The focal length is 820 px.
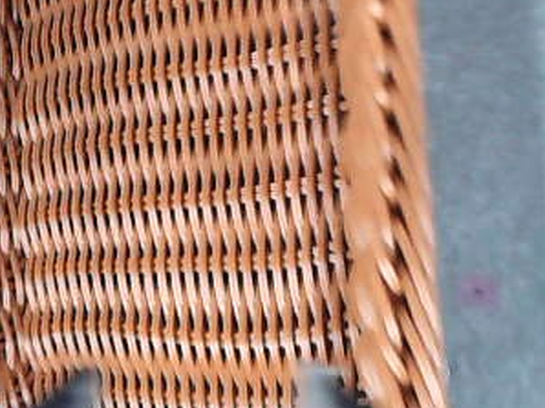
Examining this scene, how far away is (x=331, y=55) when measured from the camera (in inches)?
10.19

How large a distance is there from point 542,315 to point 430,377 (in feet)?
0.217

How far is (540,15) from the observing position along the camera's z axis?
9.65 inches

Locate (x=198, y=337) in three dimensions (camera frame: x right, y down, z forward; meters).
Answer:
(-0.024, 0.044, 0.267)

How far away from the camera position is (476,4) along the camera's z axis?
9.93 inches

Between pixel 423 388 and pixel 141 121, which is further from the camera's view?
pixel 141 121

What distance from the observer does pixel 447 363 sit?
250mm

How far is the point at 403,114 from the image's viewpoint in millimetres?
192

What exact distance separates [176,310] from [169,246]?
22 mm

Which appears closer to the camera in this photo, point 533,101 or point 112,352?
point 533,101

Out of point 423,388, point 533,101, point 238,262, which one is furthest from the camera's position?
point 238,262

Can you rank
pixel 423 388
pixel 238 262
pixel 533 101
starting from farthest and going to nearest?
pixel 238 262 > pixel 533 101 > pixel 423 388

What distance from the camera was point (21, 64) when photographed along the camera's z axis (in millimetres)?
297

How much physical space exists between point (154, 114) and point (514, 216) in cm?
11.9

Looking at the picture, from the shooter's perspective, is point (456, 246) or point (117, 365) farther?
point (117, 365)

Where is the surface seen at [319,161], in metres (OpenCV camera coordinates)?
(0.014, -0.013, 0.258)

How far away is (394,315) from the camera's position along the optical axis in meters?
0.192

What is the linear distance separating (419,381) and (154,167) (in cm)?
12.5

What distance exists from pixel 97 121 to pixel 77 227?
38mm

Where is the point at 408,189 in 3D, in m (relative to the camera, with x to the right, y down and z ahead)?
(0.031, -0.003, 0.192)

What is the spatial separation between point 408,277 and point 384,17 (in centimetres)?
6.0

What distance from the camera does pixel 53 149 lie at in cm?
28.9

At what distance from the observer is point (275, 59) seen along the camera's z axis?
26.3cm
